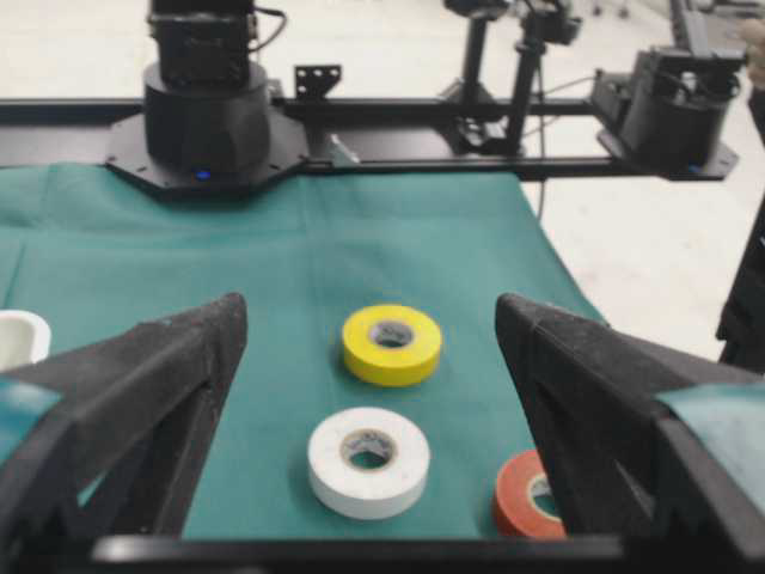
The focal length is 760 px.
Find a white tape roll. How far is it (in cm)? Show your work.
Position in the image: (367, 453)
Opposite edges: (308, 463), (428, 463)
Apparent size = 428 - 308 = 120 px
Real size ~ 7.4 cm
Distance from the camera = focal length * real size / apparent size = 760 * 7.4 / 120 = 46.9 cm
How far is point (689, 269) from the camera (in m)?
2.296
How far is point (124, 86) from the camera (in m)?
2.934
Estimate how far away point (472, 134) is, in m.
0.928
